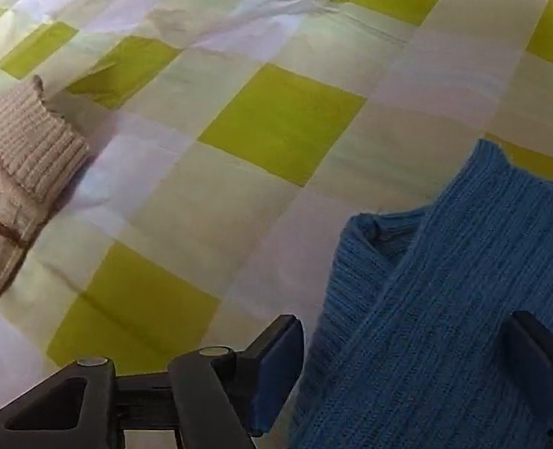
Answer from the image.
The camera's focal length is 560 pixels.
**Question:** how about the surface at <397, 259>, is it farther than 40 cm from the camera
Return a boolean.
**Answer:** false

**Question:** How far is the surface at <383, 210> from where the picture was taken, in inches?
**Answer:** roughly 8.2 in

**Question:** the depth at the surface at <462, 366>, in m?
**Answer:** roughly 0.134 m

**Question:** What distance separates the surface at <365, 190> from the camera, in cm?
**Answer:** roughly 21.7 cm

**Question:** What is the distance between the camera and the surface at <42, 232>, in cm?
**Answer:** roughly 24.1 cm

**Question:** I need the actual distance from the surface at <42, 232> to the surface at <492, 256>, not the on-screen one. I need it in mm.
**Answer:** roughly 191 mm

